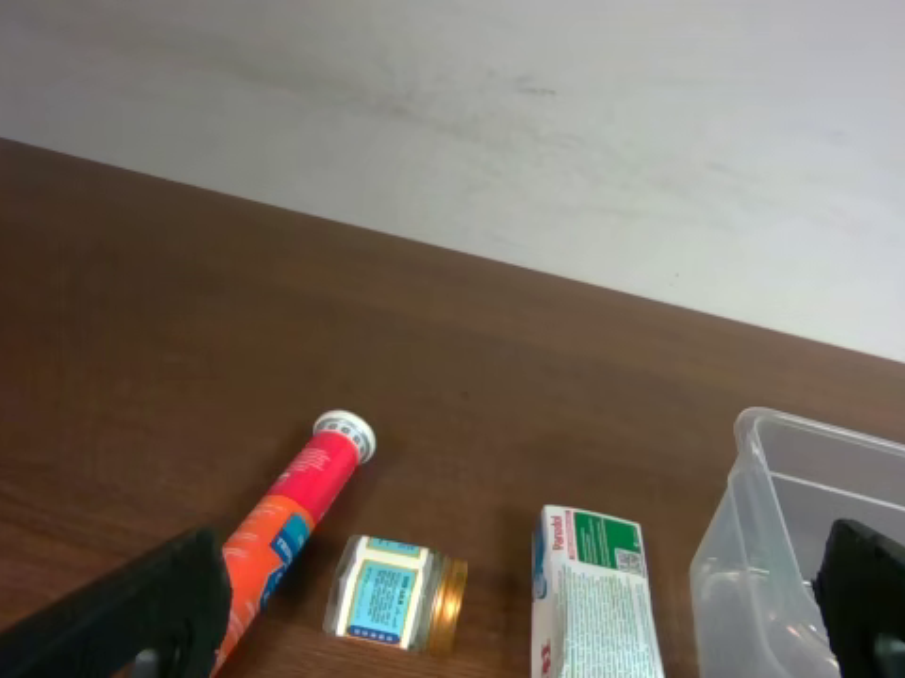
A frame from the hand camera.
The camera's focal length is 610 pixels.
Figure out the distance from the fingertips to the container @ (x=400, y=582). Answer in mm. Answer in a sentence. Measured from the fingertips, the container @ (x=400, y=582) is 164 millimeters away.
Along the tool's pointing axis, how far past the tip is the gold lid @ (x=445, y=605) in mm? Answer in a sentence. The gold lid @ (x=445, y=605) lies ahead of the gripper tips, along the gripper axis, by 98 millimeters.
right shift needed to reach the gold lid @ (x=445, y=605)? Write 1 for yes and 0 for no. 0
